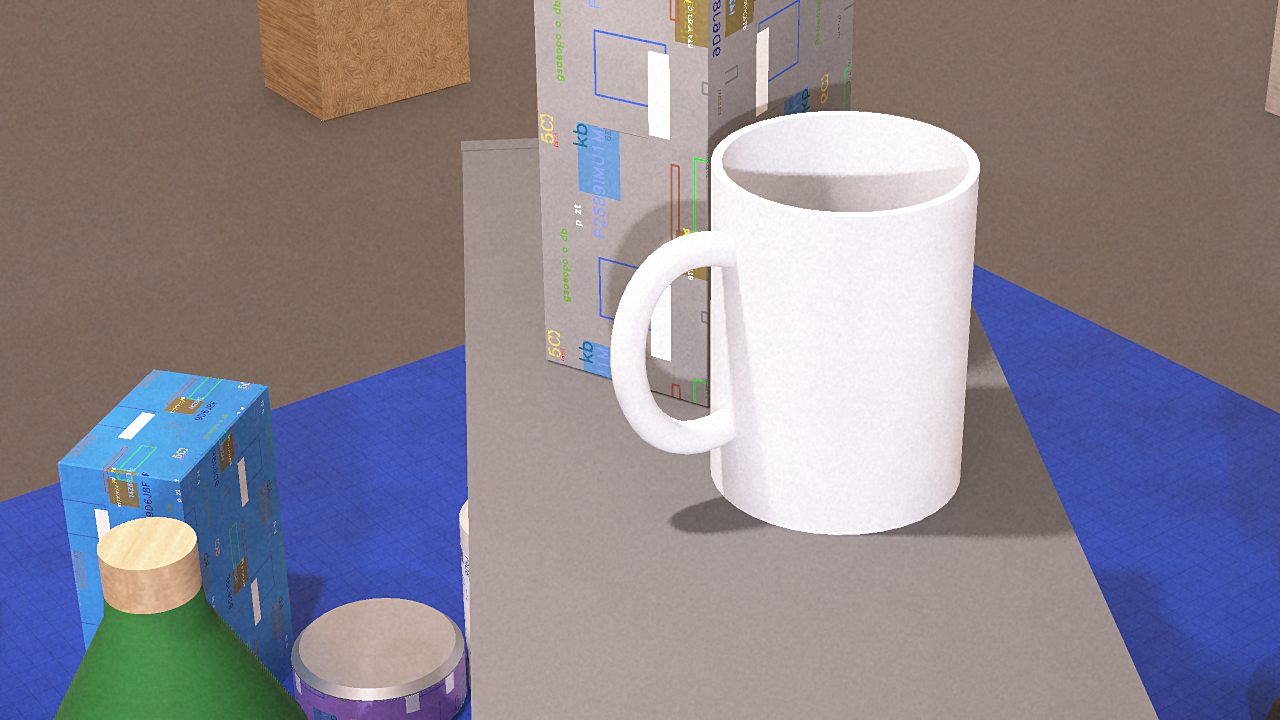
| closer to viewer the can at (380, 663) vs the mug at (824, 321) | mug |
| closer to viewer pixel (490, 8) vs pixel (689, 308) | pixel (689, 308) |
| closer to viewer pixel (955, 499) vs pixel (1192, 184) | pixel (955, 499) |
| closer to viewer pixel (265, 33) vs pixel (283, 677) | pixel (283, 677) |
